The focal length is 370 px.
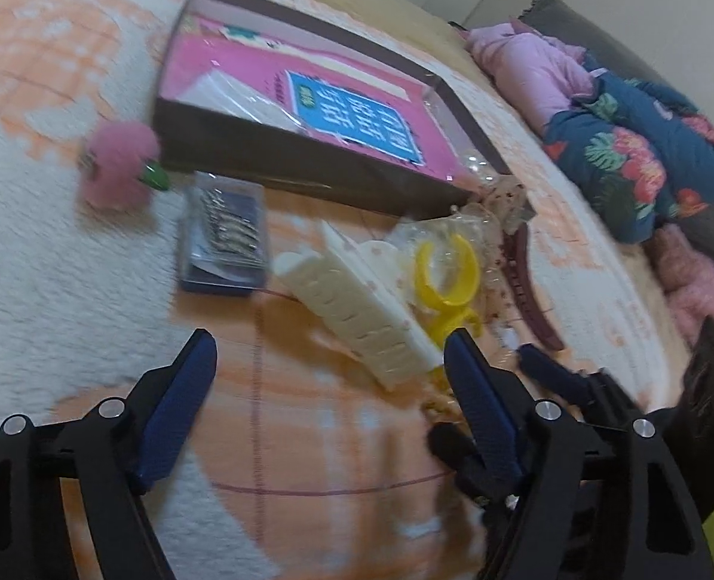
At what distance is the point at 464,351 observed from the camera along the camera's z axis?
0.347ft

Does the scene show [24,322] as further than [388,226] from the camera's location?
No

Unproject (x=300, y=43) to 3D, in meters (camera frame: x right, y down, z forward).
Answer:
(-0.054, -0.244, 0.305)

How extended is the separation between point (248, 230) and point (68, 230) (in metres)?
0.073

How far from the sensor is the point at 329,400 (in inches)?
5.42

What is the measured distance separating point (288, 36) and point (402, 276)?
0.291 m

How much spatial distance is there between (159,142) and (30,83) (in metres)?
0.104

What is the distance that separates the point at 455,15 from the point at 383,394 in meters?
3.149

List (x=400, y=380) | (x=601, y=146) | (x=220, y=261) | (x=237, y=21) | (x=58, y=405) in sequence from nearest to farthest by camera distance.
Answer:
(x=58, y=405) → (x=220, y=261) → (x=400, y=380) → (x=237, y=21) → (x=601, y=146)

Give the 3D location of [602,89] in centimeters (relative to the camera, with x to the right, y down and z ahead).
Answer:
(60.4, -44.8, 63.7)

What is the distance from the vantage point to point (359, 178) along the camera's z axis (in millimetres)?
195

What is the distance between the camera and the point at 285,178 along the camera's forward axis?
183 millimetres

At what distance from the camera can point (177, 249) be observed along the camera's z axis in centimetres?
13.3

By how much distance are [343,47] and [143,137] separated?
0.295 m

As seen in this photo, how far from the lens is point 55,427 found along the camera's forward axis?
0.200 feet

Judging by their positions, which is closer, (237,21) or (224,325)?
(224,325)

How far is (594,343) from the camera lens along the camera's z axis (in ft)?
0.987

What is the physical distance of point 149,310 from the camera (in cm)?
11.4

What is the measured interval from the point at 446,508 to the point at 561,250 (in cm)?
33.5

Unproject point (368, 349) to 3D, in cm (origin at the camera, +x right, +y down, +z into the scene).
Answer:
(0.4, 2.3, 14.0)

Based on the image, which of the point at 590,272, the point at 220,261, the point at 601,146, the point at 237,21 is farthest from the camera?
the point at 601,146

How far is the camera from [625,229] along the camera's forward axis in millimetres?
627
